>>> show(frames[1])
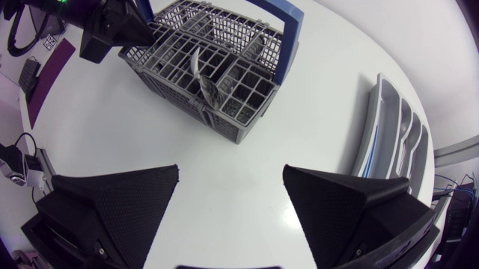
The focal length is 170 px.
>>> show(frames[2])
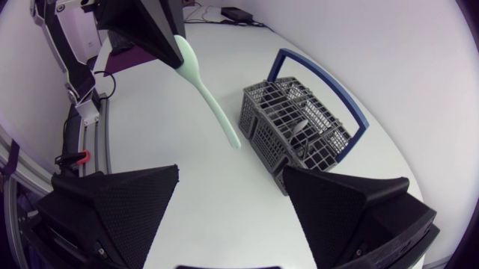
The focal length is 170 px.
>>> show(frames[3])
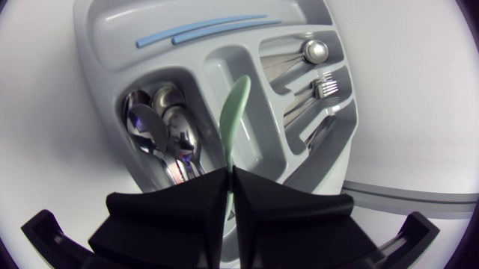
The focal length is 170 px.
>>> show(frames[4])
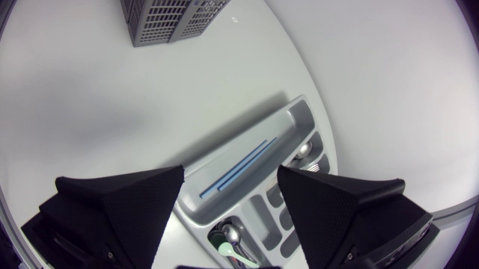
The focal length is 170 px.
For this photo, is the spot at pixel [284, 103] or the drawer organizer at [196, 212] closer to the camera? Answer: The drawer organizer at [196, 212]
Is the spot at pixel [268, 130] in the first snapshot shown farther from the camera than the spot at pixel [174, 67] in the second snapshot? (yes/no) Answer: Yes
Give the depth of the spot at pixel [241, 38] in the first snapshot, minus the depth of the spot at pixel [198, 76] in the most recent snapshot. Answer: -0.088 metres
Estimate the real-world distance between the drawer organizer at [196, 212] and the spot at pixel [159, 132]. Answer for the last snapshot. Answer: 0.131 metres
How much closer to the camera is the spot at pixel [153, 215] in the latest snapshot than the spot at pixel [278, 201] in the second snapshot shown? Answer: 0.252 metres
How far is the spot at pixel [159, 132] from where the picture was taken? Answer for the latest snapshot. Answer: 0.230 metres
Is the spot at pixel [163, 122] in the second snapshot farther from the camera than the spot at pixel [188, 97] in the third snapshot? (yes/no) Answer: Yes
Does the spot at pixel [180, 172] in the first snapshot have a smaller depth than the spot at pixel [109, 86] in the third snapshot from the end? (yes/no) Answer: Yes
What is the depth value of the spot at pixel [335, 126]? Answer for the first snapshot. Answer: 0.295 metres
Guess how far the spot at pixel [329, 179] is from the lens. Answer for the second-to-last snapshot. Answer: 0.330 metres
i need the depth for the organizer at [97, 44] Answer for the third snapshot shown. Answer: 0.093 metres
